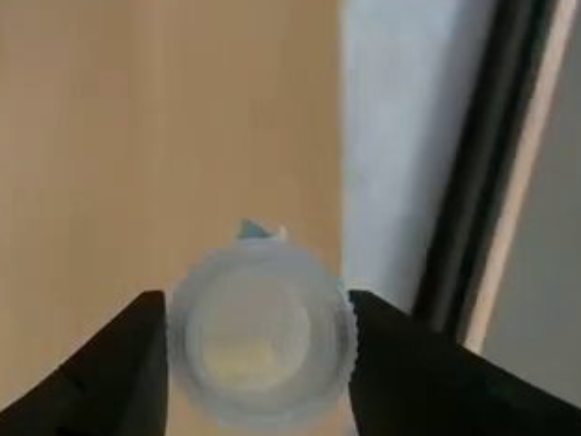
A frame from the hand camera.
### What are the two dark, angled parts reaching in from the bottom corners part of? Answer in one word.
Gripper

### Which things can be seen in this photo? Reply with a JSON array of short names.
["translucent whitish round lid or container", "two black gripper fingers", "tan wood-like surface", "pale grey strip", "black strip", "grey surface"]

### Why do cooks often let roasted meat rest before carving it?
Resting helps the meat hold on to its juices when it is cut.

### How much extra distance from the camera does point (216, 17) have compared with the whitish cap at (202, 338) in millimetres? A rough figure will do. Leave out the unit.
112

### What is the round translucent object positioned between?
It is between the two black gripper fingers.

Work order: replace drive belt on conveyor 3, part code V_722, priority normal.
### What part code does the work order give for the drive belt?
The part code given is V_722.

